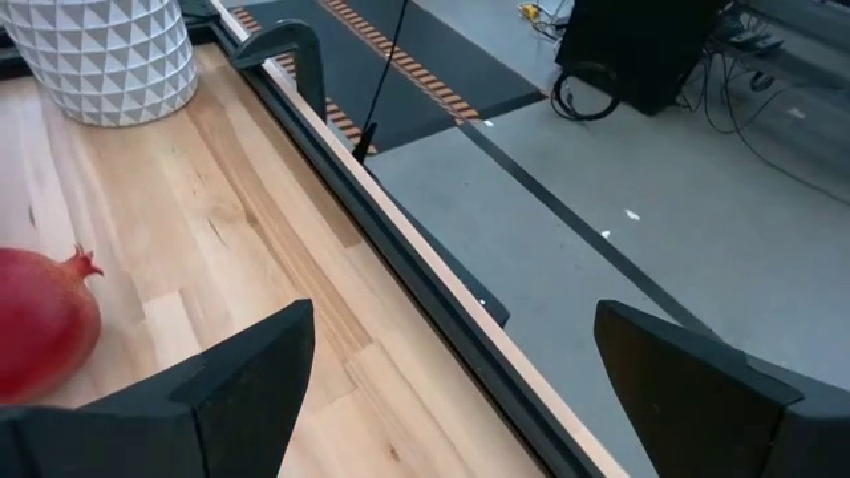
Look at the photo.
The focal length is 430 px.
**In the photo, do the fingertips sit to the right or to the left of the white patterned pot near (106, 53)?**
right

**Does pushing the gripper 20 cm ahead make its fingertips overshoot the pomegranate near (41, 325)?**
yes

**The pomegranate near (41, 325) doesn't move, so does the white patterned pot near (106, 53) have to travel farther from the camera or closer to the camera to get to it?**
closer

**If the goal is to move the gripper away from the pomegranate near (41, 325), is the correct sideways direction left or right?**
right

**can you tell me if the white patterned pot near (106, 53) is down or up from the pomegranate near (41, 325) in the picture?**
up

